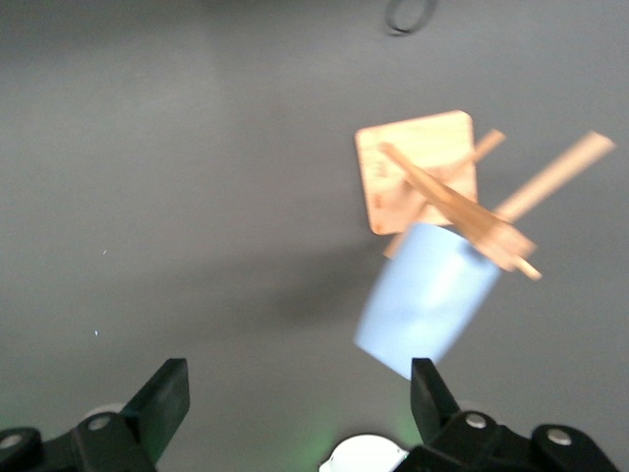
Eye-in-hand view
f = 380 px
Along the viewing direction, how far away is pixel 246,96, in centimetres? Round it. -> 55
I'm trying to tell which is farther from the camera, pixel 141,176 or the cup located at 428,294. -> pixel 141,176
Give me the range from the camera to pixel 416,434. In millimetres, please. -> 702
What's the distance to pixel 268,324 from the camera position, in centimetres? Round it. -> 65
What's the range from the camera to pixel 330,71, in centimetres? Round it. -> 54
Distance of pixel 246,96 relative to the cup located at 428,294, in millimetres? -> 414
